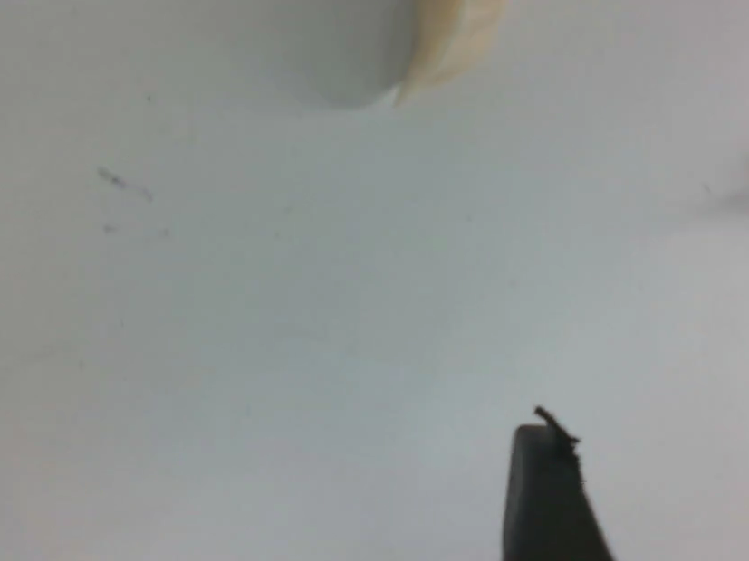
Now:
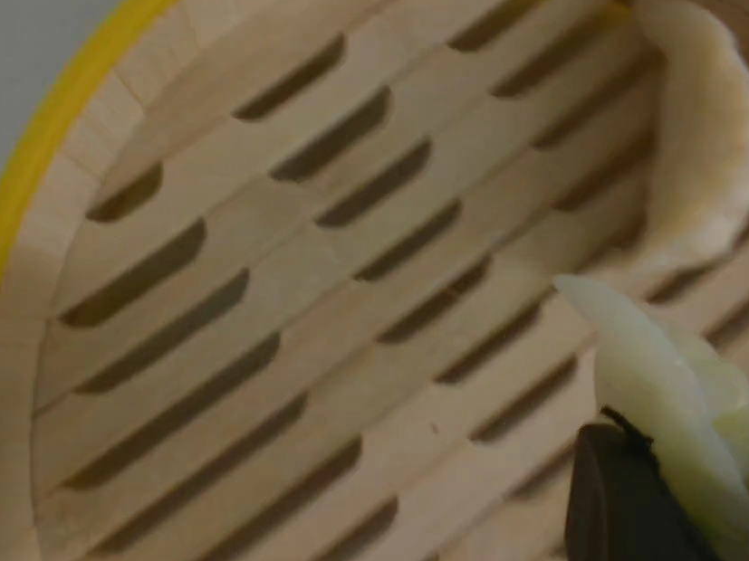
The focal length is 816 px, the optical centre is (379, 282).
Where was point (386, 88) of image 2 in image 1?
out of view
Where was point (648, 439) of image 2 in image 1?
on the gripper
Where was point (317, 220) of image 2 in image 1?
out of view
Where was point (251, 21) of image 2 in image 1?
out of view
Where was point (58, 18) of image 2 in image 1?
out of view
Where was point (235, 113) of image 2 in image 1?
out of view
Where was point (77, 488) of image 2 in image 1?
out of view
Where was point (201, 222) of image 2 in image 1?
out of view
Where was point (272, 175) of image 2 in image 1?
out of view
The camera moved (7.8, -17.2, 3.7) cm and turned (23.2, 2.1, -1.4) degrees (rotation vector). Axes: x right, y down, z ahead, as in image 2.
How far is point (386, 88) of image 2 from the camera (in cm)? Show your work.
Match in image 1: out of view, so can't triangulate
Depth ~ 18.2 cm
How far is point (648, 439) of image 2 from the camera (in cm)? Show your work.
Match in image 1: it moves with the camera, so can't triangulate
Depth ~ 11.6 cm
